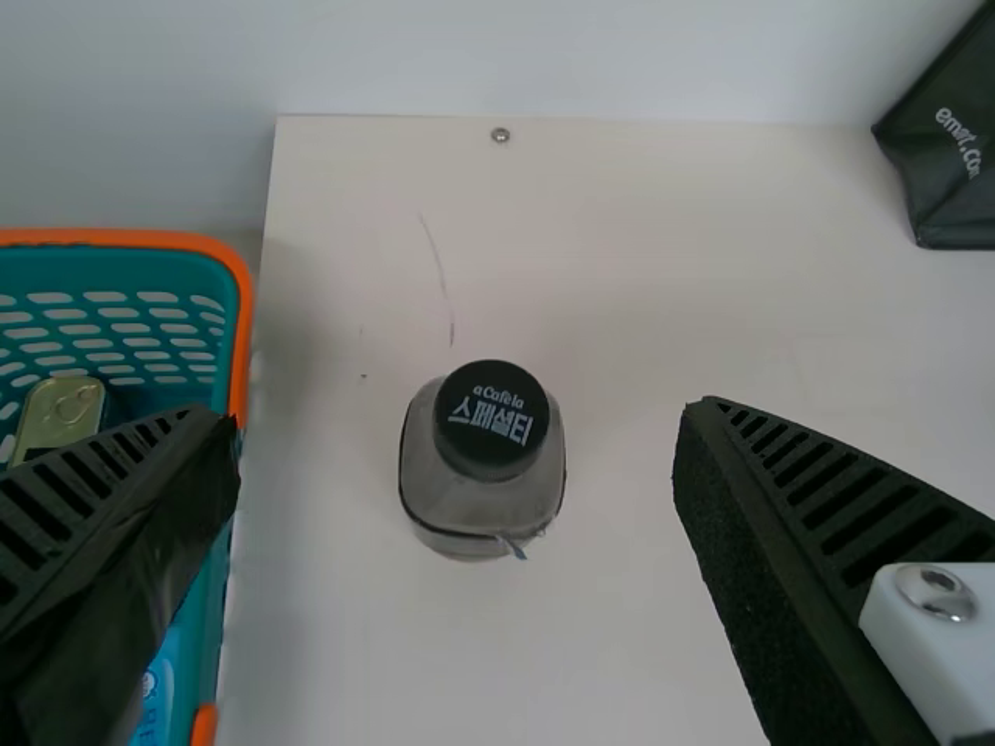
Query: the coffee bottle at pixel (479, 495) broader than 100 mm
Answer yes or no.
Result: No.
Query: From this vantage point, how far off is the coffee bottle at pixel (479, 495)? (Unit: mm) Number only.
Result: 211
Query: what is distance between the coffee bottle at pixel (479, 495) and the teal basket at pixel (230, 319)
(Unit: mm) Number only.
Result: 187
